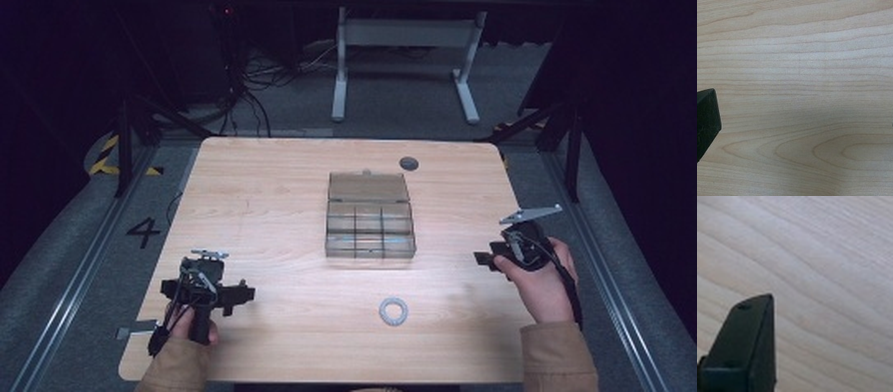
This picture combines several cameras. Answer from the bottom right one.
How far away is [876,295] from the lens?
192 mm

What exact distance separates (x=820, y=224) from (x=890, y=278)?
0.04m

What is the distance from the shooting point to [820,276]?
0.20 m

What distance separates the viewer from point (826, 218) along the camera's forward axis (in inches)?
8.07

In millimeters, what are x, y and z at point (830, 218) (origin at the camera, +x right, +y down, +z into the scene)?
(17, -36, 205)

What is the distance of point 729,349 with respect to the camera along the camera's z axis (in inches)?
3.07

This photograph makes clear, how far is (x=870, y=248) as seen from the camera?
7.82 inches

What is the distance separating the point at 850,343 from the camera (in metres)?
0.19

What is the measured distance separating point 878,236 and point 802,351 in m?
0.06

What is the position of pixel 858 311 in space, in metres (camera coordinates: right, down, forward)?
(0.028, 0.008, 0.190)

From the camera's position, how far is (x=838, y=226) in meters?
0.20

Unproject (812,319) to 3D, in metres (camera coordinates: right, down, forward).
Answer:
(0.008, 0.011, 0.191)

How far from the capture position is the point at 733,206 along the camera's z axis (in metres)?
0.21

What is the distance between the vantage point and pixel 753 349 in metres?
0.08
